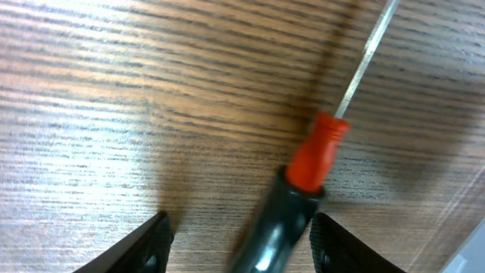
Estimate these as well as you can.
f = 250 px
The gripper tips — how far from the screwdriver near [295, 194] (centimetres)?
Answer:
approximately 3 centimetres
